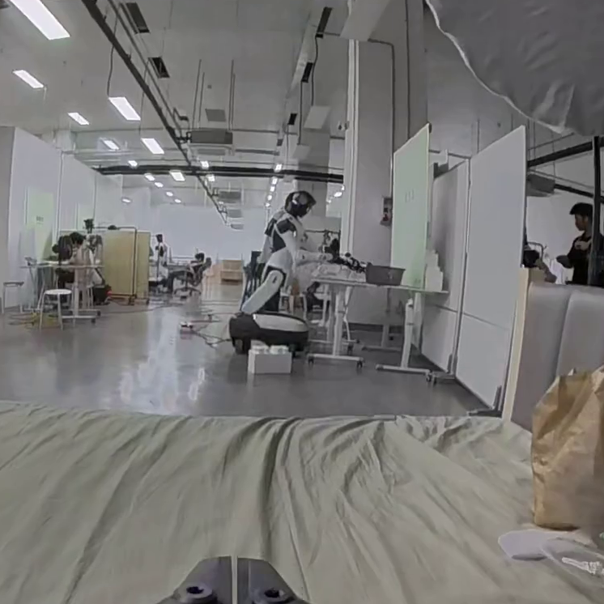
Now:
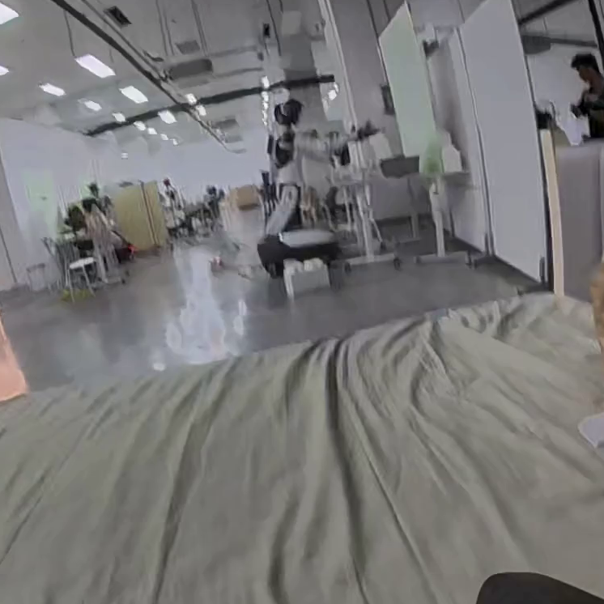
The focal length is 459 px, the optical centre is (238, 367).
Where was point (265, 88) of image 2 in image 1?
[276, 173]
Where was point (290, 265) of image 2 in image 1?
[256, 346]
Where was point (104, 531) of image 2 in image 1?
[24, 541]
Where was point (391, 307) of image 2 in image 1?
[344, 405]
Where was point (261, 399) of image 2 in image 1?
[201, 459]
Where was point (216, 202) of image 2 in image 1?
[201, 269]
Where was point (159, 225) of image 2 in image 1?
[141, 276]
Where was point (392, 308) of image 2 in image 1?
[345, 405]
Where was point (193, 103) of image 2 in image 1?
[205, 168]
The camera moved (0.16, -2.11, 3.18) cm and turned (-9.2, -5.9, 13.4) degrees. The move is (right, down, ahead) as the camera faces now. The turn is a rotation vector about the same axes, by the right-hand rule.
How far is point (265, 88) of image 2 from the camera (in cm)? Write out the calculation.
Match in image 1: (276, 173)
Lens distortion: too large to triangulate
Depth ≈ 635.0 cm
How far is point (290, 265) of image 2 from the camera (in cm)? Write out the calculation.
Match in image 1: (256, 346)
Lens distortion: small
Without the rotation = (256, 346) rotated by (9.2, 5.9, -13.4) degrees = (290, 262)
Parallax in y = 262 − 265 = -3 px, too small to triangulate
Depth ≈ 360.2 cm
